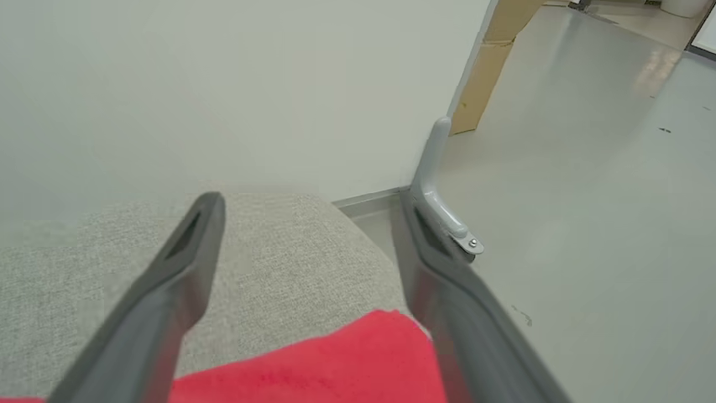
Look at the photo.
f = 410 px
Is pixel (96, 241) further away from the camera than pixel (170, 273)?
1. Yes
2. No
1
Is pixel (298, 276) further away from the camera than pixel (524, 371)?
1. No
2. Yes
2
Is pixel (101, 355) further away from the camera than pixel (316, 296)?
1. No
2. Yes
1
